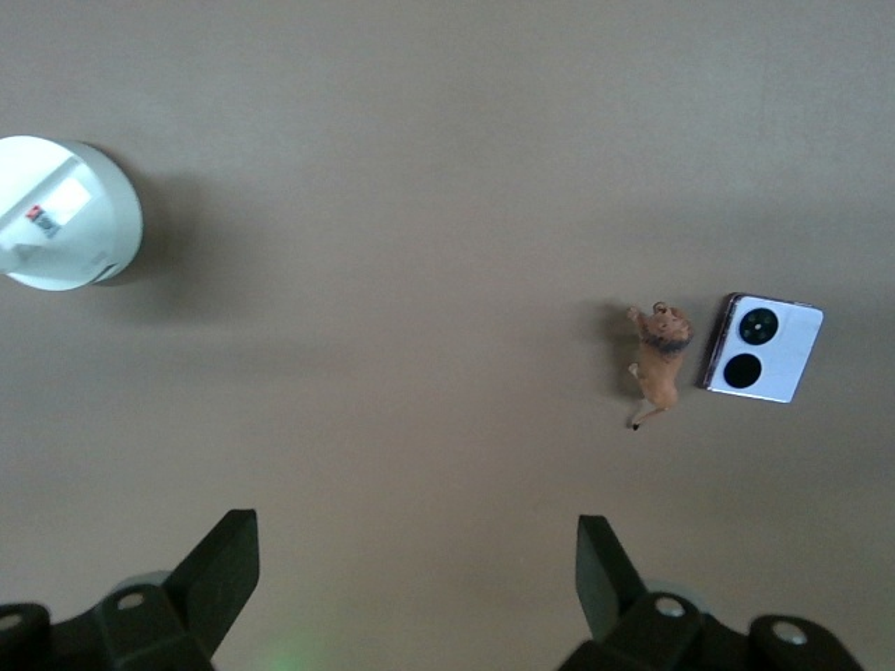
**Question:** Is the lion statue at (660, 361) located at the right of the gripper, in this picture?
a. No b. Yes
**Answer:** b

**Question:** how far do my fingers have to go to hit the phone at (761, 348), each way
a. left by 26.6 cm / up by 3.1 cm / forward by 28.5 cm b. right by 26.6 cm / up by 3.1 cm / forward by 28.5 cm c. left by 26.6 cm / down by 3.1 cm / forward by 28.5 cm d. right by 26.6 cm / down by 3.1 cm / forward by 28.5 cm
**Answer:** b

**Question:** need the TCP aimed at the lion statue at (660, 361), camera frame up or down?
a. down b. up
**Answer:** b

